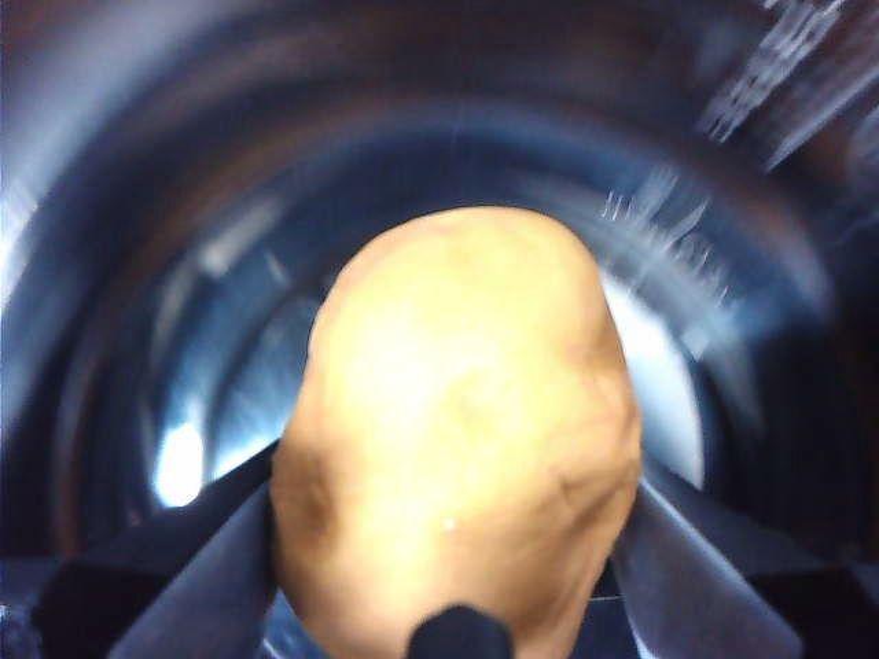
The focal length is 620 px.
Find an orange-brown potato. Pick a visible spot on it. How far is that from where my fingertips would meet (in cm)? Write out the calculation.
Where the fingertips would meet: pixel (449, 446), depth: about 13.4 cm
Orange-brown potato: pixel (459, 412), depth: about 8.9 cm
Forward = object depth - fingertip depth = 8.9 - 13.4 = -4.5 cm
Right of the fingertips: about 0.1 cm
Down from the fingertips: about -1.4 cm
Distance = sqrt(forward^2 + right^2 + down^2) = sqrt((-4.5)^2 + 0.1^2 + (-1.4)^2) = 4.7 cm
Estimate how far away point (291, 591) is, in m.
0.100
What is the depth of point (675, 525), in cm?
10.8
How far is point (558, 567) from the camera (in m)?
0.092
